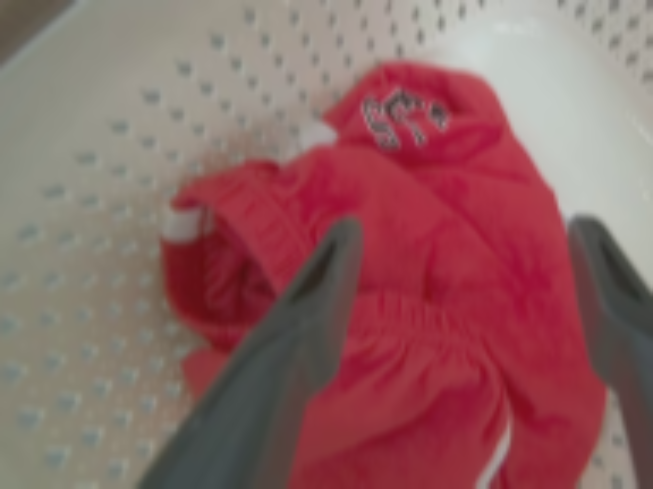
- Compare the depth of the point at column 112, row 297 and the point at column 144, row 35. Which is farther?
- the point at column 112, row 297
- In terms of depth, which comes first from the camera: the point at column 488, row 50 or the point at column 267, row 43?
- the point at column 267, row 43
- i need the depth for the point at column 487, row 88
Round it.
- 21 cm
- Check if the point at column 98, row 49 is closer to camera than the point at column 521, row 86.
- yes
